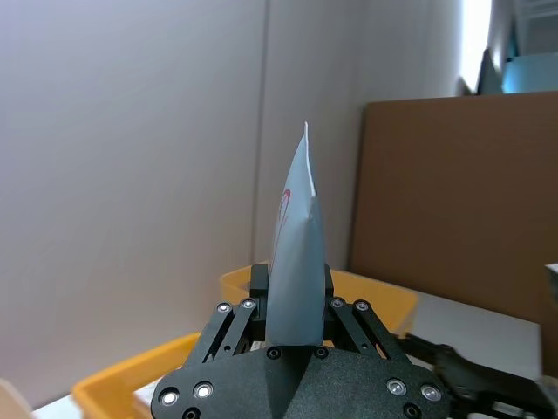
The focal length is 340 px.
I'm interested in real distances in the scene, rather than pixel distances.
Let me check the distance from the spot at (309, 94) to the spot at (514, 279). roughly 63.6 cm
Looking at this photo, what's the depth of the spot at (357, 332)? roughly 14.5 cm
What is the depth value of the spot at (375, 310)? roughly 61.9 cm
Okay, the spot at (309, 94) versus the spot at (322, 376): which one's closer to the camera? the spot at (322, 376)
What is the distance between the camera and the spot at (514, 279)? roughly 78.4 cm
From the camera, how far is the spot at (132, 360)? roughly 41.1 cm
